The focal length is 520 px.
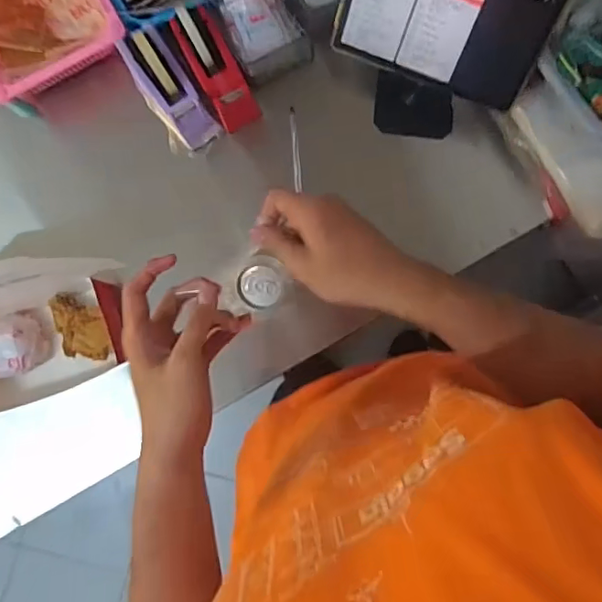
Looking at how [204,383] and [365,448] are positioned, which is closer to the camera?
[365,448]

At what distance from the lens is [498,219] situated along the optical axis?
0.833 meters

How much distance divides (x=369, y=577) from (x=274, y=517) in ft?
0.348

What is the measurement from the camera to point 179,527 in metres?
0.405

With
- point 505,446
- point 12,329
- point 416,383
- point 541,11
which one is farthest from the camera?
point 12,329

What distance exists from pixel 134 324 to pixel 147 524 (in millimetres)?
140

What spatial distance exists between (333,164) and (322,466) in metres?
0.614

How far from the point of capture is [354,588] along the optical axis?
0.858 feet

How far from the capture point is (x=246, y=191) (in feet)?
2.908

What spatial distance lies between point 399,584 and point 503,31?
605 millimetres

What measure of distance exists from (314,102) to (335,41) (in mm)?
168

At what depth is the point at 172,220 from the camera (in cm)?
88.3

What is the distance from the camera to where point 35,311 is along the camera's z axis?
0.742 metres

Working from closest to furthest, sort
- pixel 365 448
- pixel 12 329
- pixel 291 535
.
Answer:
pixel 291 535 < pixel 365 448 < pixel 12 329

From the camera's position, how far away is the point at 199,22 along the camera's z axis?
0.678m

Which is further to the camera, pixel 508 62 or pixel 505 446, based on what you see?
pixel 508 62

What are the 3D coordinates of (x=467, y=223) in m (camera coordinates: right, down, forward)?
(0.284, -0.132, 0.859)

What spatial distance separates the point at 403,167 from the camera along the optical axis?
2.865 ft

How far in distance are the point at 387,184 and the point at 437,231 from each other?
12.1 centimetres

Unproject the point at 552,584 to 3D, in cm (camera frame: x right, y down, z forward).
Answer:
(9.5, 10.5, 20.5)

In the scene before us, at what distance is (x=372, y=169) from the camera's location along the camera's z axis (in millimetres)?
884

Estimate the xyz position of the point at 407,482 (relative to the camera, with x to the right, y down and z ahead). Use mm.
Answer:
(61, 100, 305)

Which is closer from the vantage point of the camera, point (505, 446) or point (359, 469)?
point (505, 446)
